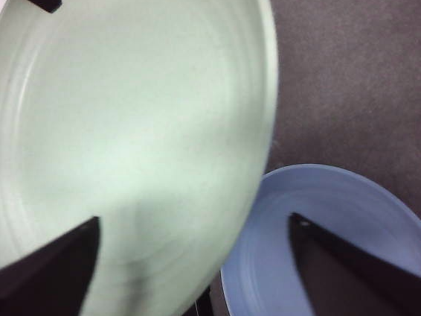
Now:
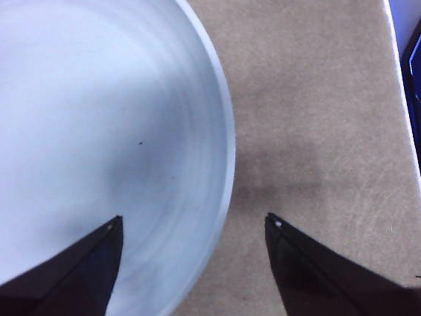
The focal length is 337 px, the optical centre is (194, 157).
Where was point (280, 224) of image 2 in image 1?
on the gripper
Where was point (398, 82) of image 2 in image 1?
out of view
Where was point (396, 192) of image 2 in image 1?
out of view
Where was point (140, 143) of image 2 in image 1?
moved
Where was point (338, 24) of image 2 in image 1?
out of view
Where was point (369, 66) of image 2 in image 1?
out of view
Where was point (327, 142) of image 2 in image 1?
out of view
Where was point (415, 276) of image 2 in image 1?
out of view
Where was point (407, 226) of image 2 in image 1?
out of view
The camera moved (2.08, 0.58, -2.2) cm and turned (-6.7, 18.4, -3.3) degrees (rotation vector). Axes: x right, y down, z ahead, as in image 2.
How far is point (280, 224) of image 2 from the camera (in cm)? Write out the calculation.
In image 1: it moves with the camera, so can't triangulate
Depth by eye ≈ 11.9 cm
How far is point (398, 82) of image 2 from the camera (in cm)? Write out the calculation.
In image 1: out of view, so can't triangulate
Depth by eye ≈ 23.8 cm
